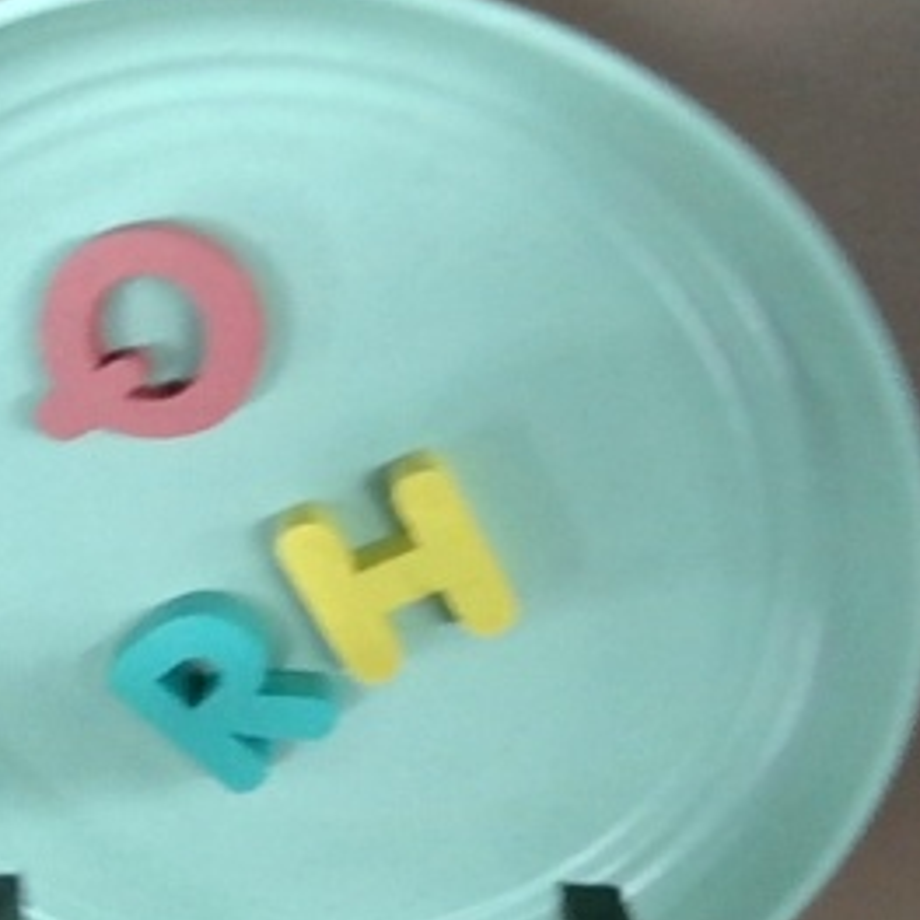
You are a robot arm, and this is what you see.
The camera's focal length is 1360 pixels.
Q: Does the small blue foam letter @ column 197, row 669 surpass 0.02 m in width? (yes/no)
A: Yes.
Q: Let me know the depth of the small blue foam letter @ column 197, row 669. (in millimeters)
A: Approx. 228 mm.
